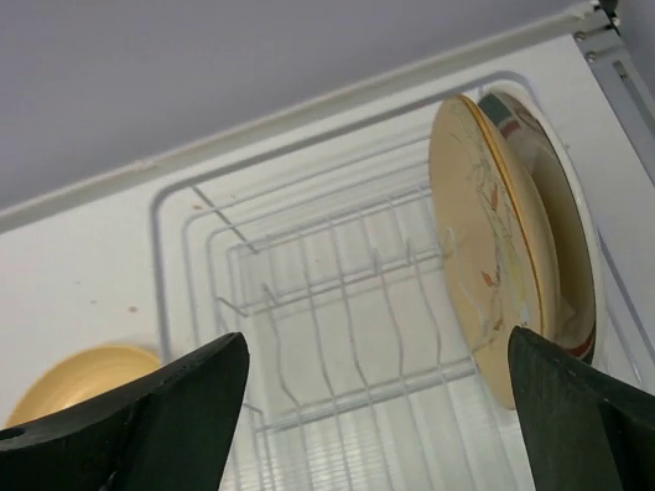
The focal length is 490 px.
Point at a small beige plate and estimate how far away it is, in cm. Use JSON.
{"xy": [93, 372], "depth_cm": 46.6}
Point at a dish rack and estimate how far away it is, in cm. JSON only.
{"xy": [377, 459], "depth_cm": 39.9}
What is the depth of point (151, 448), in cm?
9.1
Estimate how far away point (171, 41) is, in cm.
43.2
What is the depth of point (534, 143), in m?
0.254
